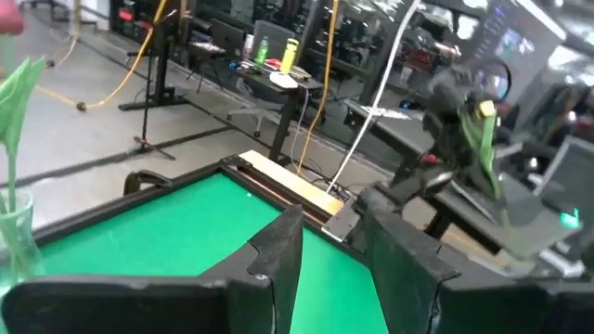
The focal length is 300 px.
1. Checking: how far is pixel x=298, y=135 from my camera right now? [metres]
It's about 3.23 m away.
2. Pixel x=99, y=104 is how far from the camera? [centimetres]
About 268 cm.
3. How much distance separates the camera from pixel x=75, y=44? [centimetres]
That's 375 cm.
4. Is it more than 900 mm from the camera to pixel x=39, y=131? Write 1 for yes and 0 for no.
1
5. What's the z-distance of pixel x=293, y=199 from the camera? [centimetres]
The camera is 72 cm from pixel x=293, y=199.
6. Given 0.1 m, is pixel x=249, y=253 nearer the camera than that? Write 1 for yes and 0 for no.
1
